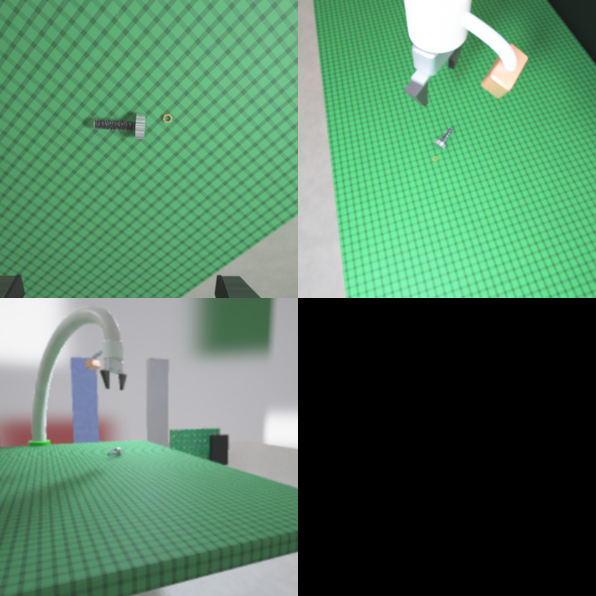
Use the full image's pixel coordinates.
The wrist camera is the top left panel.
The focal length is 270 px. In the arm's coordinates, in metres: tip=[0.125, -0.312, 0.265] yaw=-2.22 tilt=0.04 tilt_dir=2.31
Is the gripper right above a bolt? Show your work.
Bolt: at (123, 125)
Where the gripper would land: (140, 124)
Offset right in the picture ≈ -0.019 m
Offset up in the picture ≈ -0.005 m
Picture right, in the arm's axes = (cos(yaw), sin(yaw)) = (cos(-2.22), sin(-2.22)) = (-0.605, -0.797)
Picture up, in the arm's axes = (-sin(yaw), cos(yaw)) = (0.797, -0.605)
Move = offset right × picture right + offset up × picture up = -0.019 × (-0.605, -0.797) + (-0.005) × (0.797, -0.605) = (0.008, 0.018) m
New position = tip + move = (0.125, -0.312) + (0.008, 0.018) = (0.133, -0.294) m
Distance to move = √(0.008² + 0.018²) = 0.01970 m
Lined up (within 0.02 m)? 0.01970 < 0.02, so yes
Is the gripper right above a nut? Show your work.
Nut: at (168, 120)
Where the gripper would land: (140, 124)
Offset right in the picture ≈ 0.030 m
Offset up in the picture ≈ -0.002 m
Picture right, in the arm's axes = (cos(yaw), sin(yaw)) = (cos(-2.22), sin(-2.22)) = (-0.605, -0.797)
Picture up, in the arm's axes = (-sin(yaw), cos(yaw)) = (0.797, -0.605)
Move = offset right × picture right + offset up × picture up = 0.030 × (-0.605, -0.797) + (-0.002) × (0.797, -0.605) = (-0.020, -0.023) m
New position = tip + move = (0.125, -0.312) + (-0.020, -0.023) = (0.105, -0.335) m
Distance to move = √((-0.020)² + (-0.023)²) = 0.030 m
Lined up (within 0.02 m)? 0.030 ≥ 0.02, so no
